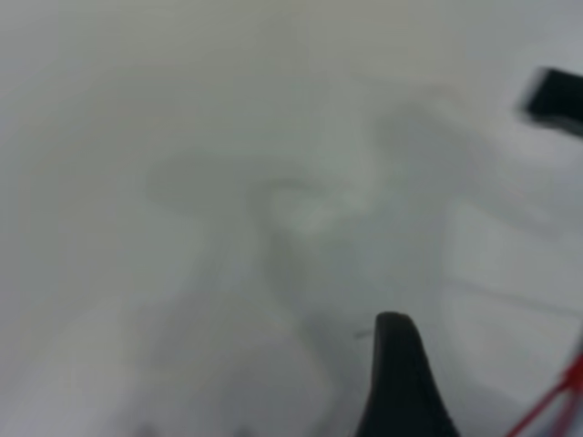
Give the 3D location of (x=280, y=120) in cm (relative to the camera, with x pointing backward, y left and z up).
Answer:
(-32.0, 1.0, 6.0)

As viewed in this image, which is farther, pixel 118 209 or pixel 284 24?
pixel 284 24

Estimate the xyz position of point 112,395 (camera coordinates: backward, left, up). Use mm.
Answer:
(-223, 73, -68)

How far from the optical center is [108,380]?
0.737 ft

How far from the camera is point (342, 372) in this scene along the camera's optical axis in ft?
0.879

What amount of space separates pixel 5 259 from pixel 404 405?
0.191 m

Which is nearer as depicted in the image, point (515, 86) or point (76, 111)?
point (76, 111)

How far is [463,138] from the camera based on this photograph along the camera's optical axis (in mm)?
385

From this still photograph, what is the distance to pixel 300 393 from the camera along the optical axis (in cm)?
26.0

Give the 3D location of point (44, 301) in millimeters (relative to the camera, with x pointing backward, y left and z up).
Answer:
(-224, 101, -30)

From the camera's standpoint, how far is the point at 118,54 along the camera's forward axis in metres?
0.291

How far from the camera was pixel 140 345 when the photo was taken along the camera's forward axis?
0.235 meters

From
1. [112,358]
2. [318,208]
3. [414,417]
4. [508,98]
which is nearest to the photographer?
[414,417]

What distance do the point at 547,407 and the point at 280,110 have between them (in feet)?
0.732

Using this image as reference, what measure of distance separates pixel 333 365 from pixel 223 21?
20.9cm

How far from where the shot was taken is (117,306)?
23.5 centimetres

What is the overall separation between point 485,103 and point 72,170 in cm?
29.4

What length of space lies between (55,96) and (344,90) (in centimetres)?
17.2

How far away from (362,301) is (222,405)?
88mm

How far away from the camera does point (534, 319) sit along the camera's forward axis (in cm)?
34.0

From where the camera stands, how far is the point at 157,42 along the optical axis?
30.5 cm

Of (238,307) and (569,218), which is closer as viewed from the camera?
(238,307)

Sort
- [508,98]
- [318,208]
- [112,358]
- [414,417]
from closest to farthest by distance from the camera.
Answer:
[414,417], [112,358], [318,208], [508,98]
